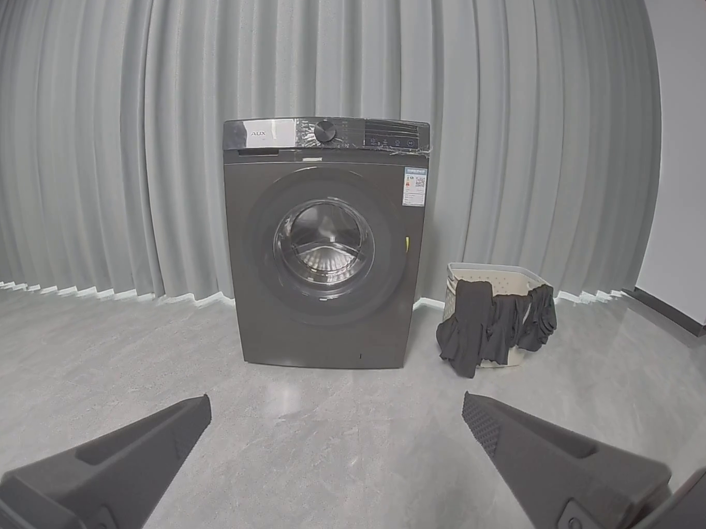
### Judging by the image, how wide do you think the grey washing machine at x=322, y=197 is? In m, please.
Around 0.589 m

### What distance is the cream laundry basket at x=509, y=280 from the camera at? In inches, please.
Around 41.3 in

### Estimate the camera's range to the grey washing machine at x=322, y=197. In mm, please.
Around 753 mm

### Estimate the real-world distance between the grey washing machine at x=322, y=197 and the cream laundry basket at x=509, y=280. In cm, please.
Around 89.5 cm

